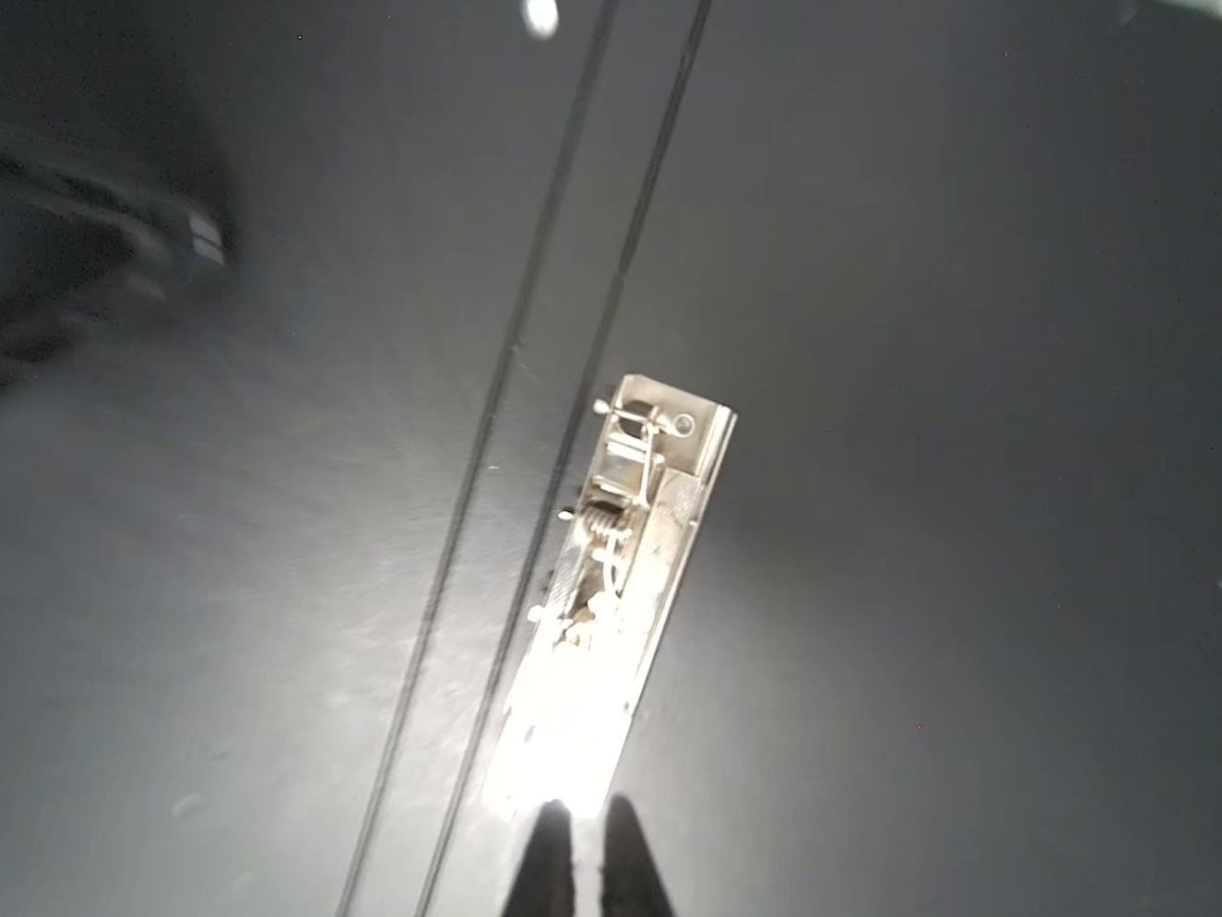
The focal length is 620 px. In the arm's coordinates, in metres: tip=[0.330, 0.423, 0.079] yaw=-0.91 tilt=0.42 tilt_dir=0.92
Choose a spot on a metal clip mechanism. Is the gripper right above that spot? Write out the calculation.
Metal clip mechanism: at (599, 617)
Going straight down, the gripper lands at: (610, 680)
Error right in the picture: about -0.003 m
Error up in the picture: about 0.015 m
Picture right, in the arm's axes = (cos(yaw), sin(yaw)) = (cos(-0.91), sin(-0.91)) = (0.614, -0.790)
Picture up, in the arm's axes = (-sin(yaw), cos(yaw)) = (0.790, 0.614)
Move = error right * picture right + error up * picture up = -0.003 * (0.614, -0.790) + 0.015 * (0.790, 0.614) = (0.010, 0.012) m
Goal = tip + move = (0.330, 0.423) + (0.010, 0.012) = (0.340, 0.435) m
Distance to move = sqrt(0.010^2 + 0.012^2) = 0.016 m
Lined up (within 0.02 m)? 0.016 < 0.02, so yes
